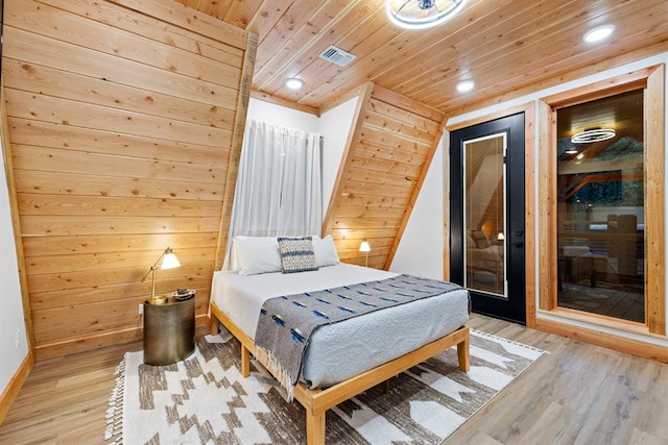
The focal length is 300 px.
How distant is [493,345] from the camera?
2.87 meters

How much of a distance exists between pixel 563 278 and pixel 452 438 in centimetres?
247

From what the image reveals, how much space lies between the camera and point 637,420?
5.93 feet

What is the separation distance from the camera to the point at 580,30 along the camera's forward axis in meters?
2.28

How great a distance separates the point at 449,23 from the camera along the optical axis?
7.06ft

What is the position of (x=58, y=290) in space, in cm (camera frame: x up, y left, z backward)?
(-56, 228, -250)

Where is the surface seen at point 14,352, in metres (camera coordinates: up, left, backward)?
(-0.90, 2.19, -2.08)

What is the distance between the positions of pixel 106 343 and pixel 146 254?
0.93 meters

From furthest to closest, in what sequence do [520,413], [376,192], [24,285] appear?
[376,192] > [24,285] > [520,413]

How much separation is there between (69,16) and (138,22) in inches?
13.5

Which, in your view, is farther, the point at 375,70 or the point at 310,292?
the point at 375,70

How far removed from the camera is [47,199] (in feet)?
7.13

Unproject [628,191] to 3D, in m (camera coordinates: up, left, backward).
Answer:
(0.29, -2.72, -2.79)

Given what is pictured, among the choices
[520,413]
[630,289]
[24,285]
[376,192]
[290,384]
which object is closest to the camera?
[290,384]

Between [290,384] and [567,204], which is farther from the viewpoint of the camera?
[567,204]

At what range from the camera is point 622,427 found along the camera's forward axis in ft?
5.74

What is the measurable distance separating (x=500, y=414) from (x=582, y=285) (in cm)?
207

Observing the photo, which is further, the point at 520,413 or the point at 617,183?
the point at 617,183

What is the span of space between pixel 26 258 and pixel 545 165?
4.70 metres

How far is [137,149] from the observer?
227cm

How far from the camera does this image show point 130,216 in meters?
2.52

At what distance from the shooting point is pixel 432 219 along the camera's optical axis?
423 centimetres

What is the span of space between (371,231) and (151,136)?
291 cm
